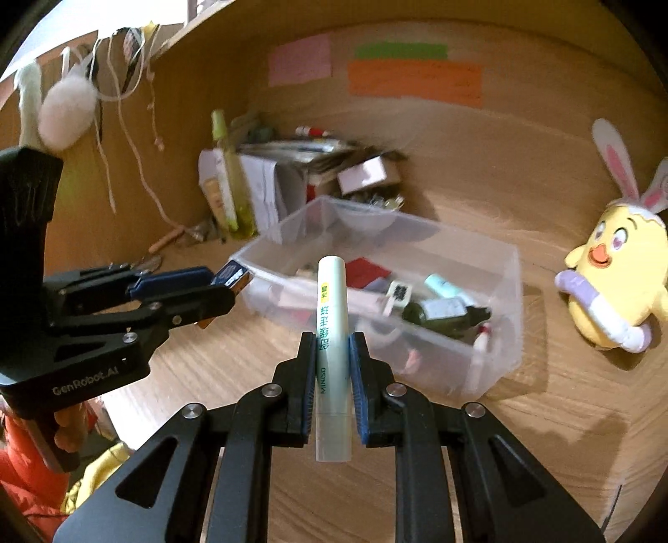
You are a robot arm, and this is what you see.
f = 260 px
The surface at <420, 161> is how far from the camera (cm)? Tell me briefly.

I'd estimate 34.8 cm.

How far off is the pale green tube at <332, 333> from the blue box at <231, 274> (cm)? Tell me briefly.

Around 7.8 cm, point to point.

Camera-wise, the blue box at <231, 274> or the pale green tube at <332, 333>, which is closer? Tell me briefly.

The pale green tube is the nearer one.

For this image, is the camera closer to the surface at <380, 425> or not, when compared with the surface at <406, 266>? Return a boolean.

true

